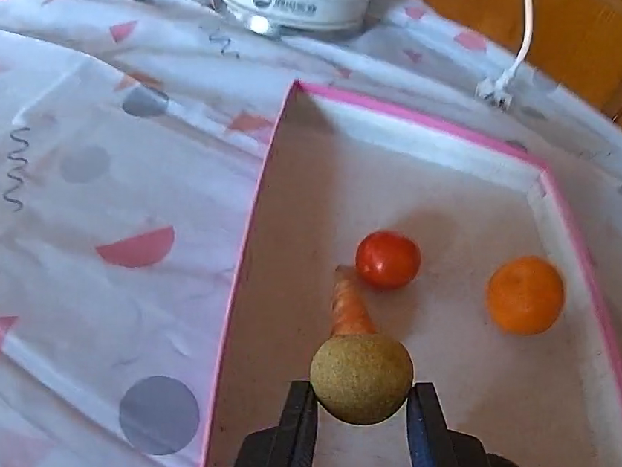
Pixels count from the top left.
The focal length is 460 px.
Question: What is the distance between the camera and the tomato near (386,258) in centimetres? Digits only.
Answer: 20.3

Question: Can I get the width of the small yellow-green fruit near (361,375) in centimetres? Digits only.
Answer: 2.6

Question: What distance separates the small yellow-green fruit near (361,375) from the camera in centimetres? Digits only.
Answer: 11.1

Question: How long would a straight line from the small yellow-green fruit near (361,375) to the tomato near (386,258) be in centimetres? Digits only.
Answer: 9.8

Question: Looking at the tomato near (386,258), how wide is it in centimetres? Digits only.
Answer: 2.9

